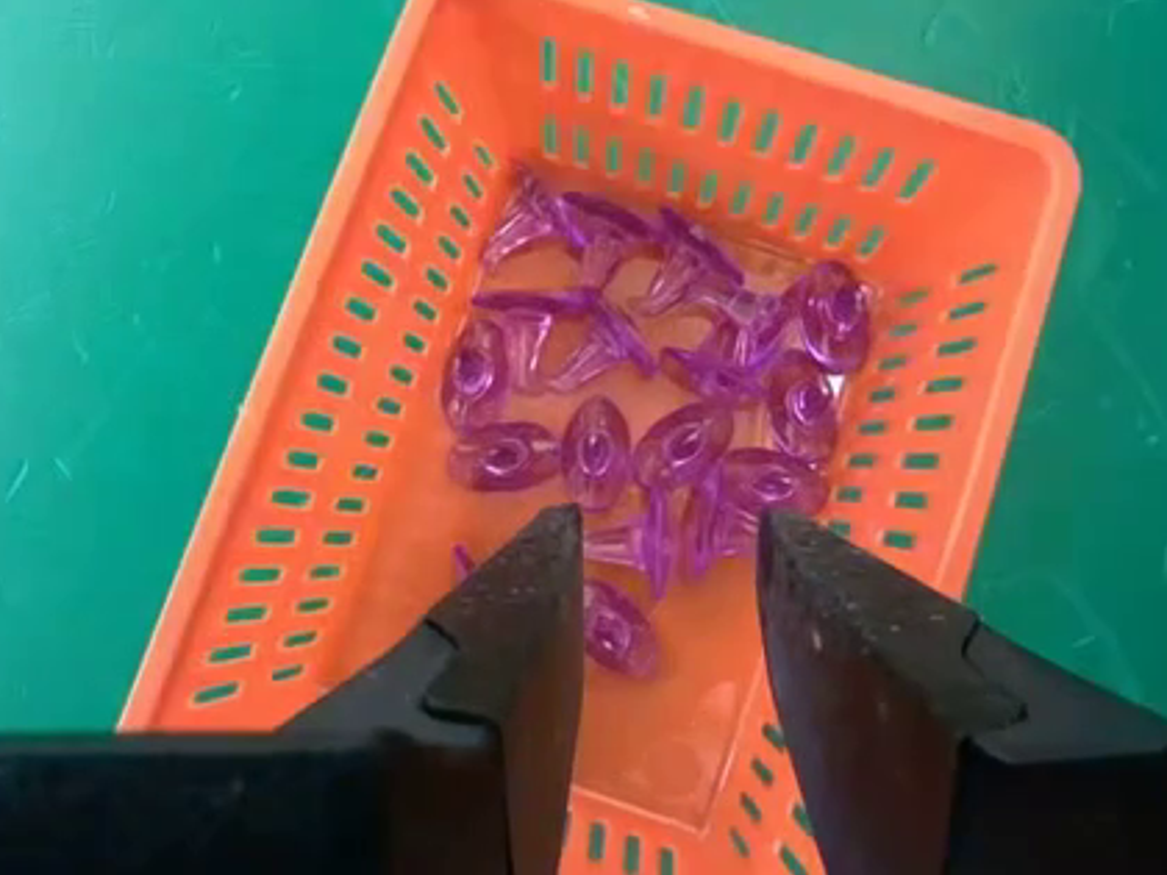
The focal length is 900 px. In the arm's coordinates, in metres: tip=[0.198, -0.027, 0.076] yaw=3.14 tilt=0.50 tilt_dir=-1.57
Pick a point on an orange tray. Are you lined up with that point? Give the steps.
Orange tray: pixel (320, 476)
Spot straight below the gripper: (642, 539)
Error right in the image ~ -0.059 m
Error up in the image ~ 0.012 m
Image right, in the arm's axes = (cos(yaw), sin(yaw)) = (cos(3.14), sin(3.14)) = (-1.000, 0.002)
Image up, in the arm's axes = (-sin(yaw), cos(yaw)) = (-0.002, -1.000)
Move = error right * image right + error up * image up = -0.059 * (-1.000, 0.002) + 0.012 * (-0.002, -1.000) = (0.059, -0.012) m
New position = tip + move = (0.198, -0.027) + (0.059, -0.012) = (0.257, -0.039) m
Distance to move = sqrt(0.059**2 + (-0.012)**2) = 0.060 m
Lined up (within 0.02 m)? 0.060 >= 0.02, so no
